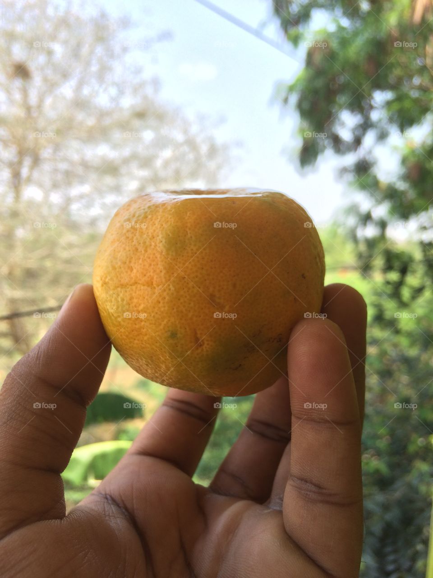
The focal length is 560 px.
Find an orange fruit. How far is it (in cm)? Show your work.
Pixel: (209, 286)
Opposite edges: (98, 307), (323, 263)
Span in the image = √((323 − 98)² + (307 − 263)²) = 229 px
Real span ≈ 6.9 cm
Depth = focal length × real span / span in the image = 560 × 6.9 / 229 = 16.9 cm
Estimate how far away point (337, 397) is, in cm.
17.3
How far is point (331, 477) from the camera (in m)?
0.172
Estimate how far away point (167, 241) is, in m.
0.166
